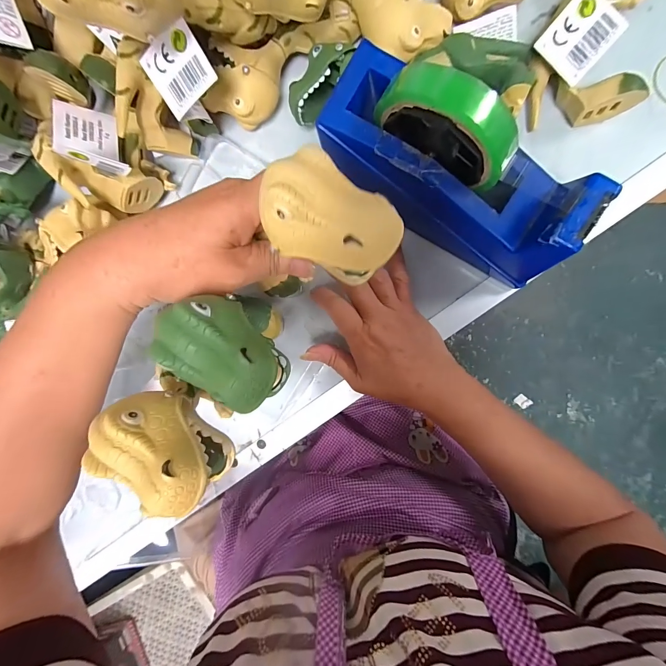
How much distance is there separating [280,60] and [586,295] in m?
0.995

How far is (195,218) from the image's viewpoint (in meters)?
0.166

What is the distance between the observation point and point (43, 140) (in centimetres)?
26.6

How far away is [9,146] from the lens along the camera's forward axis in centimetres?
30.6

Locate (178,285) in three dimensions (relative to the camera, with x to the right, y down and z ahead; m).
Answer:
(-0.083, -0.026, 0.172)

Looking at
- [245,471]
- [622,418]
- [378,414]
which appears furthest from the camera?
[622,418]

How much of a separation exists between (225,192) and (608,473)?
4.044 feet

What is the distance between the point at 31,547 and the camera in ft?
0.663

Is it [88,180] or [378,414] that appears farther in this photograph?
[378,414]

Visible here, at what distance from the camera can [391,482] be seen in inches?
14.18

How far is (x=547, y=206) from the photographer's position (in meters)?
0.230

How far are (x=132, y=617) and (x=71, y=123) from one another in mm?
834

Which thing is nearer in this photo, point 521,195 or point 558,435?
point 521,195

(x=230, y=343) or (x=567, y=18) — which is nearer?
(x=230, y=343)

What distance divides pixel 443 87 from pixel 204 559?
0.574 meters

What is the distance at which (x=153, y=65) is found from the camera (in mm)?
243

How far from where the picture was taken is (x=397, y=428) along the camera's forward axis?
0.399 m

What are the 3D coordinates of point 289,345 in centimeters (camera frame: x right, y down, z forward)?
(-4.5, 1.3, 33.3)

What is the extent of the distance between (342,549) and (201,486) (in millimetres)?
174

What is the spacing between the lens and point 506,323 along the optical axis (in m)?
0.929

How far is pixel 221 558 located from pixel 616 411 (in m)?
1.068

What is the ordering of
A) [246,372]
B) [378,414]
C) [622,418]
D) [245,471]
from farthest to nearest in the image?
[622,418] > [378,414] > [245,471] > [246,372]

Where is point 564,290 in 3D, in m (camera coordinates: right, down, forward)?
(0.657, -0.120, 0.911)
